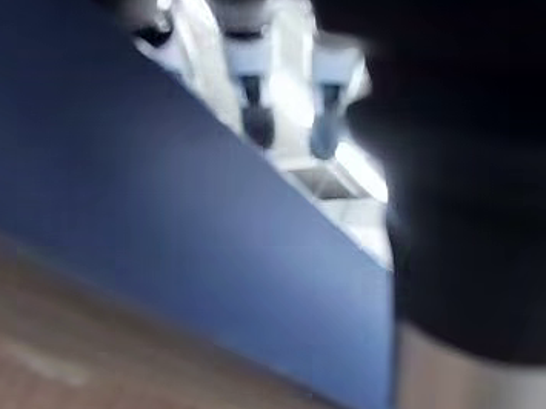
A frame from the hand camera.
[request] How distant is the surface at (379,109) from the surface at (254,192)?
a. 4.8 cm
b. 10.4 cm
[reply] a. 4.8 cm
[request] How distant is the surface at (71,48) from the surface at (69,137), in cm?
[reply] 1.6 cm
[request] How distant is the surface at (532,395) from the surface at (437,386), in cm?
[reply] 1.3 cm
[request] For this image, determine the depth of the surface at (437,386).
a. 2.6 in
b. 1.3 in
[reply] a. 2.6 in
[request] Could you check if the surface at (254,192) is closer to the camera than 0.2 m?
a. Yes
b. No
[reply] a. Yes
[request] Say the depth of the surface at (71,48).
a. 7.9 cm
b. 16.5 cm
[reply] a. 7.9 cm
